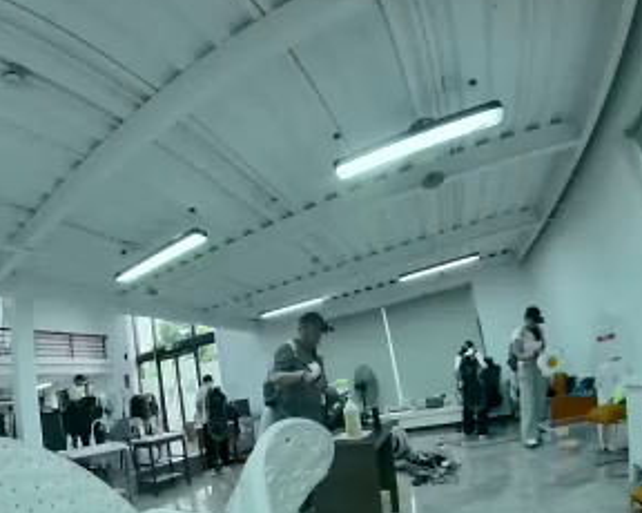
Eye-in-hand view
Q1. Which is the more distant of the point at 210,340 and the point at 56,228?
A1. The point at 210,340

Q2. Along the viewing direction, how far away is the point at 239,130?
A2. About 240 centimeters

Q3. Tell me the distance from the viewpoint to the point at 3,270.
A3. About 249 centimeters

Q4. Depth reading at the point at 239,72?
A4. About 175 centimeters

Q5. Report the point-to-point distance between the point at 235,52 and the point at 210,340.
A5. About 415 centimeters

